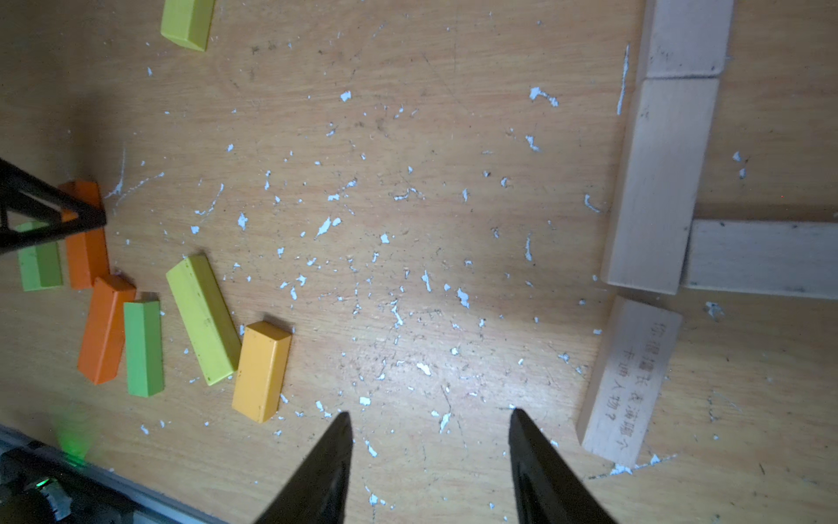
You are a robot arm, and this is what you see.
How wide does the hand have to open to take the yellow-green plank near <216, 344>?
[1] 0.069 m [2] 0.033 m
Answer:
[2] 0.033 m
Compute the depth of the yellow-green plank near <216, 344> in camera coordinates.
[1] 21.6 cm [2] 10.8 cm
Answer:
[1] 21.6 cm
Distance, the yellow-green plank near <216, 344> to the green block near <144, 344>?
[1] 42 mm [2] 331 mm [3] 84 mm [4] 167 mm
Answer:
[3] 84 mm
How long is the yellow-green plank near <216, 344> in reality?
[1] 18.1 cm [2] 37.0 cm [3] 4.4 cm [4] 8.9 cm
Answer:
[4] 8.9 cm
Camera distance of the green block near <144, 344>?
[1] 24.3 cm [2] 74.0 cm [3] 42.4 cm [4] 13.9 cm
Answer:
[1] 24.3 cm
